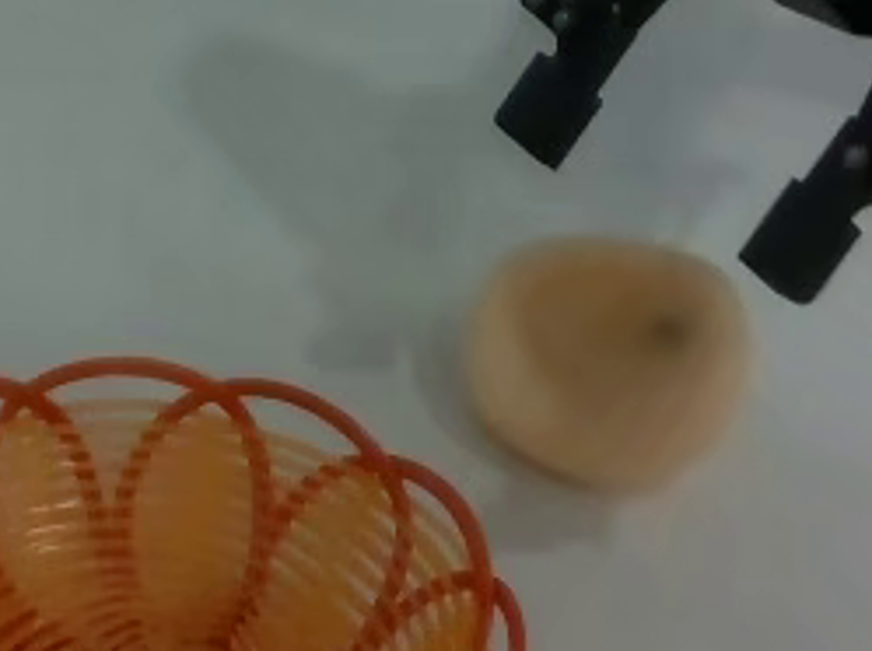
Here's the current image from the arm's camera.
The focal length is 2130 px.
Suppose the right side of the image were blacked out. Would the pastry be hidden?
Yes.
After a vertical flip (top swapped with bottom), which half of the image would the pastry be in, right or left?
Right.
